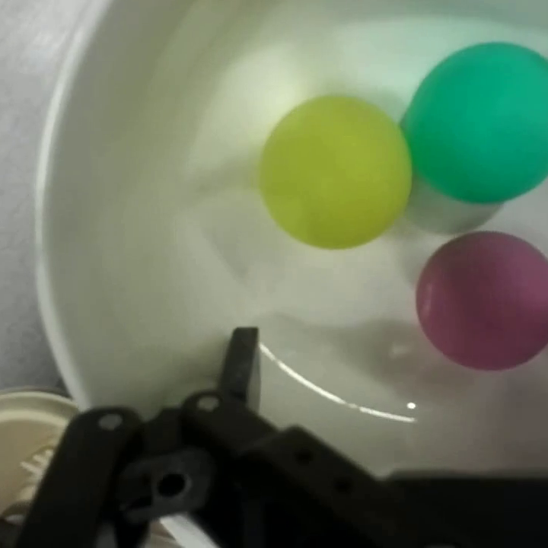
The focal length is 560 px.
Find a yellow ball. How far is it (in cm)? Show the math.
Pixel: (336, 162)
Endpoints: (259, 172), (411, 172)
Size in the image = 411 - 259 = 152 px
Actual size: about 4.0 cm
Distance = focal length * actual size / size in the image = 560 * 4.0 / 152 = 14.7 cm
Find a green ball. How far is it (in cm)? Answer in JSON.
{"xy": [514, 149], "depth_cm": 13.1}
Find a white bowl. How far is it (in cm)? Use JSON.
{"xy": [170, 265], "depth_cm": 14.7}
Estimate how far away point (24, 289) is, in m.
0.194
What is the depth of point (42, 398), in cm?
15.2
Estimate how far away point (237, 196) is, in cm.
15.9
